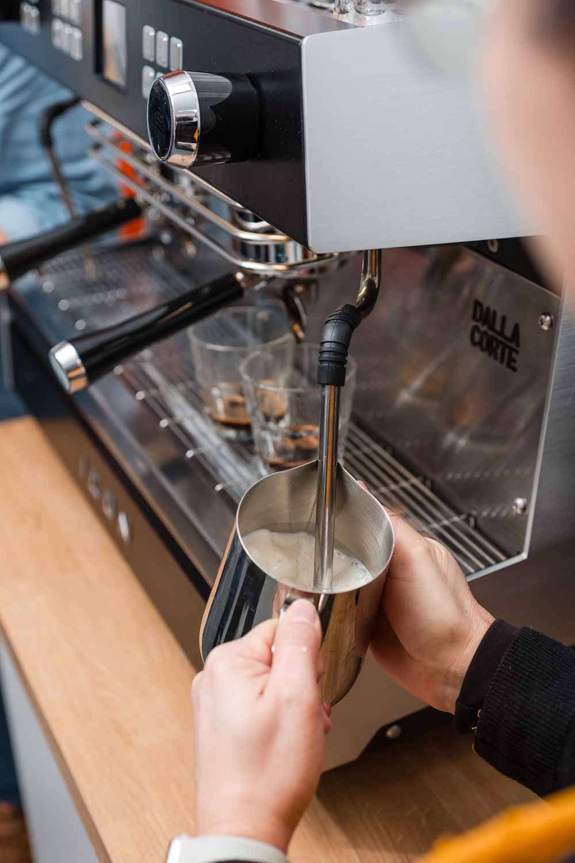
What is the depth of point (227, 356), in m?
0.79
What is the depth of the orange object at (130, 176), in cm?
127.1
